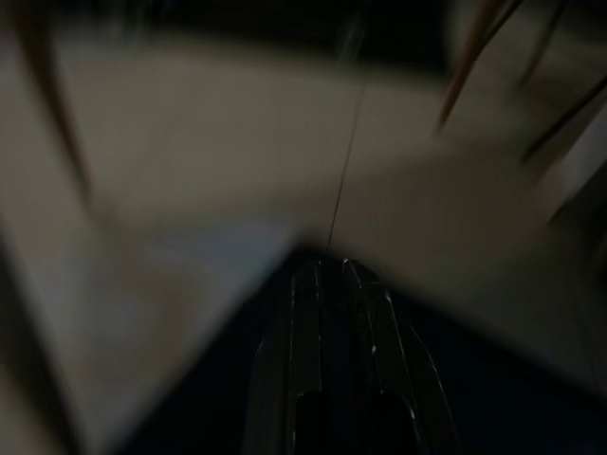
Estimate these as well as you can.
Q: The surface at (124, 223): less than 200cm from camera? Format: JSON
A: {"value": true}
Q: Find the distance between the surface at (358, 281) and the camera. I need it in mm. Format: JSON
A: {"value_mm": 88}
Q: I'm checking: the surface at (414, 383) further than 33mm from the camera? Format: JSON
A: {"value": true}
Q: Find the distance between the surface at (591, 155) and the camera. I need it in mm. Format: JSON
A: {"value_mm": 883}
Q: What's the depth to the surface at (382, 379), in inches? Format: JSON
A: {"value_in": 2.7}
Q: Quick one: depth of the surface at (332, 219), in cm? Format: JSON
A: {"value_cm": 99.3}
